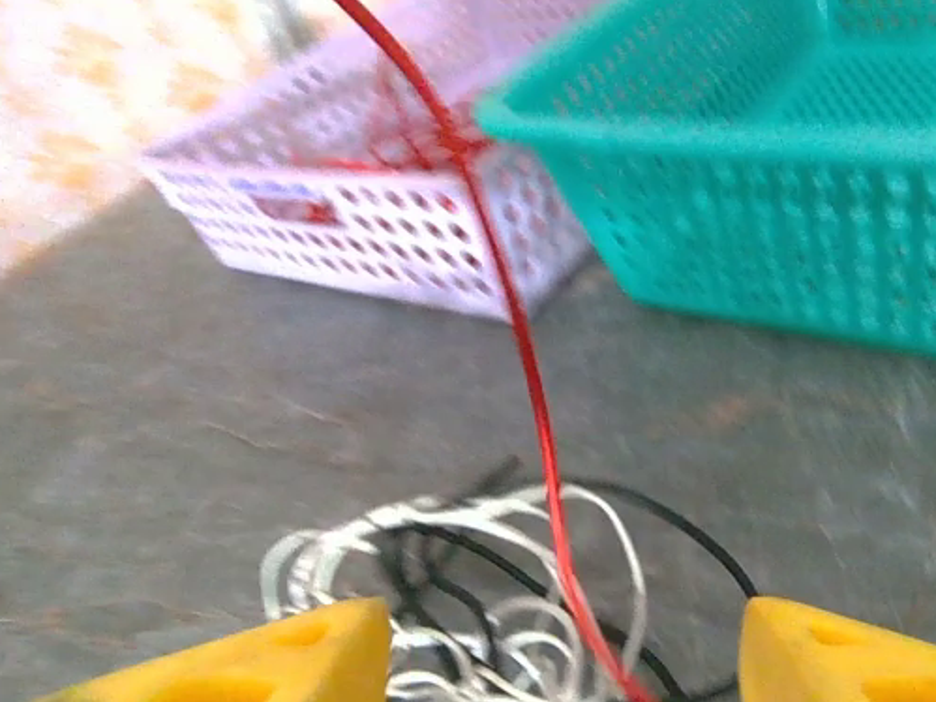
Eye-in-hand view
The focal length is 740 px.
Relative to the gripper's current aim, how far over and up or down is the teal basket near column 751, row 156? Answer in cm. Digits only. Positive means right and up. 5.2, 3.4
State the lateral offset of the white basket near column 400, row 241 with respect to the gripper tips. Answer in cm. Digits only. Count right as positive. -7.5
